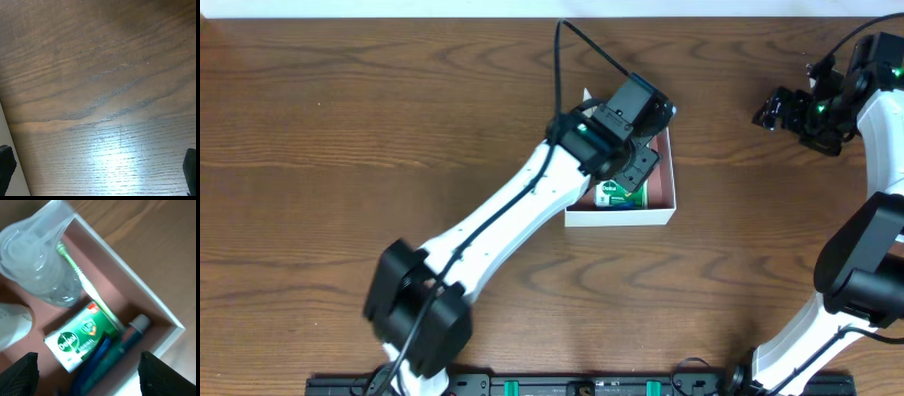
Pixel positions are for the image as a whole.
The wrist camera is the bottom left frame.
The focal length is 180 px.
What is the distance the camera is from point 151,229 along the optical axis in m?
0.292

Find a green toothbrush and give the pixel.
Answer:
[82,281]

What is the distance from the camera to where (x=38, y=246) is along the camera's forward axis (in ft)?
0.343

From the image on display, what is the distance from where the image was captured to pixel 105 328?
242 millimetres

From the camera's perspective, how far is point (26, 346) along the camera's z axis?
9.93 inches

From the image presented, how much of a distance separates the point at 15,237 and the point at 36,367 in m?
0.076

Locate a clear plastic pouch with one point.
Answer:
(37, 260)

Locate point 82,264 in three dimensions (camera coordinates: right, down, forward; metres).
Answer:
(-0.024, -0.052, 0.272)

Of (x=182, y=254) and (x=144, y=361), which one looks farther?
(x=182, y=254)

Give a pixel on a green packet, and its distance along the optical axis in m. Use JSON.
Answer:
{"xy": [79, 338], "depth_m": 0.234}

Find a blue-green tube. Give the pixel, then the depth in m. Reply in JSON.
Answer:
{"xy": [124, 346], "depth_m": 0.238}

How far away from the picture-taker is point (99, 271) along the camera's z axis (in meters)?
0.273

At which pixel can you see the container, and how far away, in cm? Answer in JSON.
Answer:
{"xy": [151, 300], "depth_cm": 19.6}

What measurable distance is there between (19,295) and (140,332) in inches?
7.22

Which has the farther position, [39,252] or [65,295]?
[65,295]

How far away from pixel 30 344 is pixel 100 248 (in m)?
0.170

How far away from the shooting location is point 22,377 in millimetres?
72

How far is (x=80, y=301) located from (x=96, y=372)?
0.101 m

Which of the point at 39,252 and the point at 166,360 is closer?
the point at 39,252

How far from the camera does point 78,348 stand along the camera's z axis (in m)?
0.233

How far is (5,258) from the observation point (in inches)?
3.96

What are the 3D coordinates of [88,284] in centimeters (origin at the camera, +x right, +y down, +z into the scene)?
(-1.4, -2.0, 25.4)
